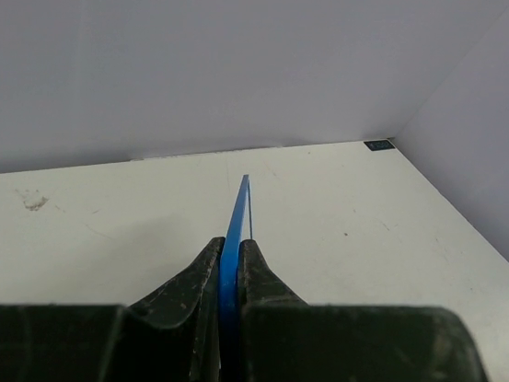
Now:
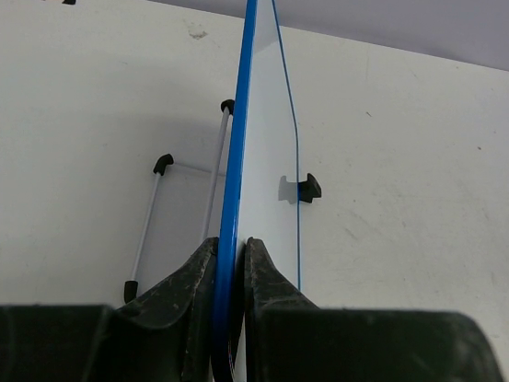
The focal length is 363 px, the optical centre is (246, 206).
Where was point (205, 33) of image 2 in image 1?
[45, 199]
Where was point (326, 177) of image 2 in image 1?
hidden
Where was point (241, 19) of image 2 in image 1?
[87, 167]
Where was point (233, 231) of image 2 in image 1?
moved
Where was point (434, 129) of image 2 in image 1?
[304, 228]
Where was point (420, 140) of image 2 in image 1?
[293, 247]
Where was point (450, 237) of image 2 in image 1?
hidden
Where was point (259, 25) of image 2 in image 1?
hidden
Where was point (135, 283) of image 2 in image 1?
out of view
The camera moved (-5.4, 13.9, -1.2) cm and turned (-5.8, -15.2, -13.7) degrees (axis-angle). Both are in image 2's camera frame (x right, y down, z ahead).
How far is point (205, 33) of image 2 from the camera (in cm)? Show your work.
Same point in image 1: (45, 199)
Lens distortion: small
With the camera's turn undone = (45, 199) rotated by (5.8, 15.2, 13.7) degrees = (165, 132)
Disparity in y = 132 - 33 = 99 px
Pixels from centre = 132 - 206 = -74 px
Depth = (focal length * move down - pixels from centre * move ahead) / disparity = (363 * 13.9 - (-74) * (-1.2)) / 99 = (5045.7 - 88.8) / 99 = 4956.9 / 99 = 50.1 cm
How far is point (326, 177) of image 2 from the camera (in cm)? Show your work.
Same point in image 1: hidden, so can't triangulate
Estimated depth ≈ 43.7 cm
